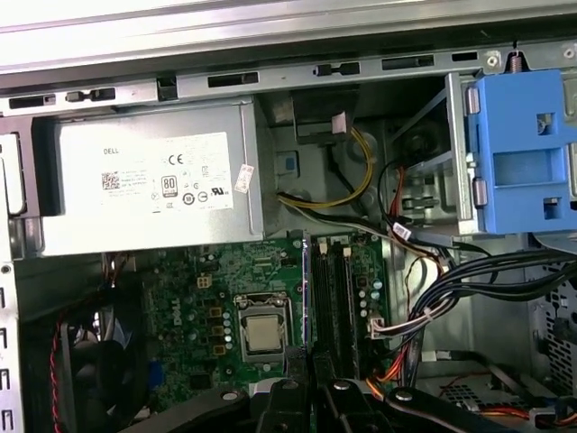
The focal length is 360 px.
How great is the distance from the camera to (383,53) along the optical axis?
0.184 meters

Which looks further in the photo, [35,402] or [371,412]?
[35,402]

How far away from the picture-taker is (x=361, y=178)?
343 millimetres

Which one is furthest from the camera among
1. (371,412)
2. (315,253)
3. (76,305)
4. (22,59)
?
(315,253)

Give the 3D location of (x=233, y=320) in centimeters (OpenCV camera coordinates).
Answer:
(-5.1, 9.6, 34.1)

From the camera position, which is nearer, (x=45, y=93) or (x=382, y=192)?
(x=45, y=93)

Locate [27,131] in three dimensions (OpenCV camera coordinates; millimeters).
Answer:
(-142, -49, 193)

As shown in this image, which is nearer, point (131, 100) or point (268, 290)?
point (131, 100)

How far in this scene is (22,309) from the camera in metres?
0.198

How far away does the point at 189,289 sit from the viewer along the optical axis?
33.8 cm

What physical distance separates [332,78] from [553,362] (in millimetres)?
333

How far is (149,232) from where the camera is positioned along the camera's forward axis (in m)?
0.202

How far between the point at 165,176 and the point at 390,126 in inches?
8.72

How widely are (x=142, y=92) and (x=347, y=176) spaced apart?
206 mm

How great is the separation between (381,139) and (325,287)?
0.148 meters

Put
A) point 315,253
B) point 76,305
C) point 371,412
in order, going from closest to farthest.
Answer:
point 371,412 → point 76,305 → point 315,253

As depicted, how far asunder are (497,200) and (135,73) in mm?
198

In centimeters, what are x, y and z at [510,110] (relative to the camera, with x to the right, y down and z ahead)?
(11.3, -5.5, 17.8)

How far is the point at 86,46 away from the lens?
183 millimetres

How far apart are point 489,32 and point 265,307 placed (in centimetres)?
26.6

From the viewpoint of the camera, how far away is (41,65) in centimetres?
18.5

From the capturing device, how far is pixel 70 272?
9.75 inches

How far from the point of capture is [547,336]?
330mm
